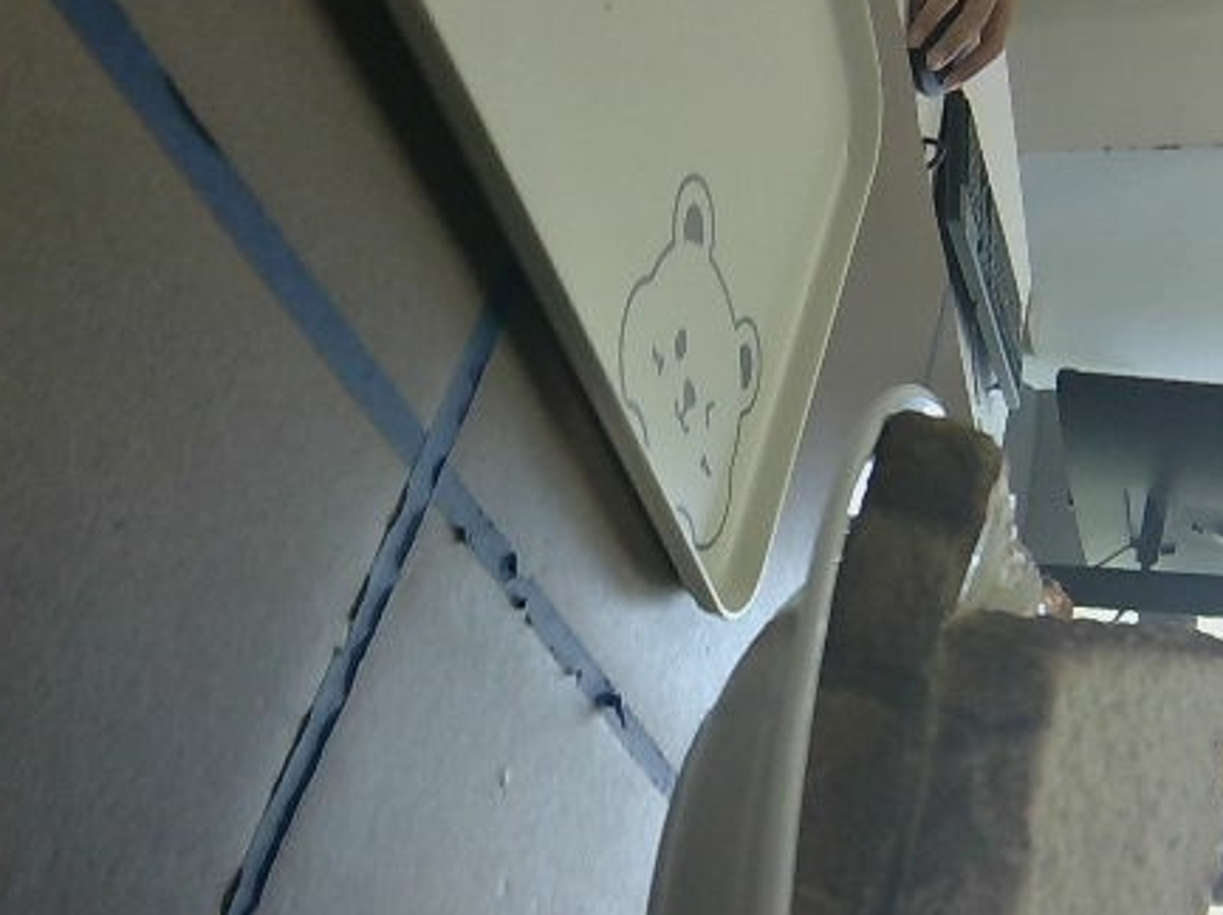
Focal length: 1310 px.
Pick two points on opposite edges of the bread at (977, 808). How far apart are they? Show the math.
True span: about 5.7 cm
Endpoints: (807, 781), (1217, 846)
Span in pixels = sqrt((1217 - 807)^2 + (846 - 781)^2) = 415 px
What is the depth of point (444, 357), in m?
0.287
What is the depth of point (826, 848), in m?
0.169
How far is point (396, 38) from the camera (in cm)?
26.4
